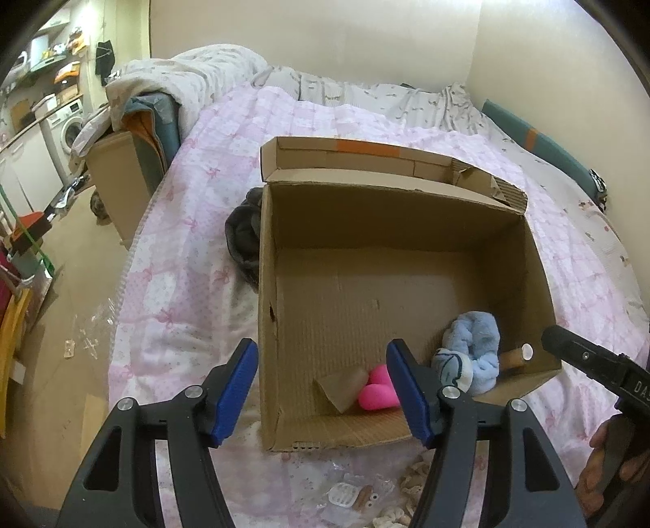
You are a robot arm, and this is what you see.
Is it the point at (236, 198) or the open cardboard box at (535, 262) that's farther from the camera? Answer: the point at (236, 198)
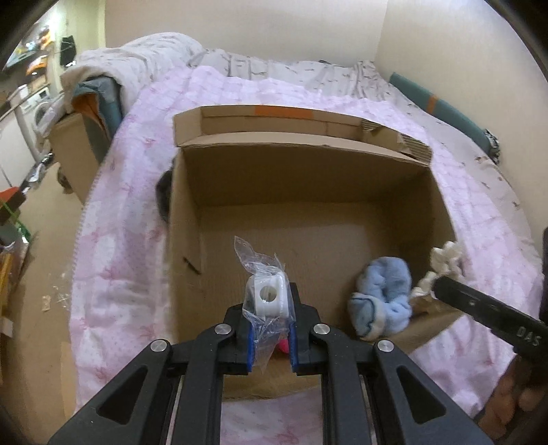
Is it the point at (382, 102) or the quilt at (113, 274) that's farther from the camera? Answer: the point at (382, 102)
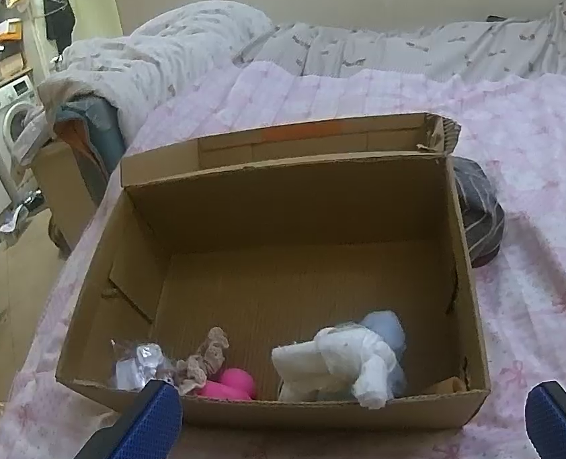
Is it the point at (279, 356) or the point at (334, 191) that's farther from the camera? Answer: the point at (334, 191)
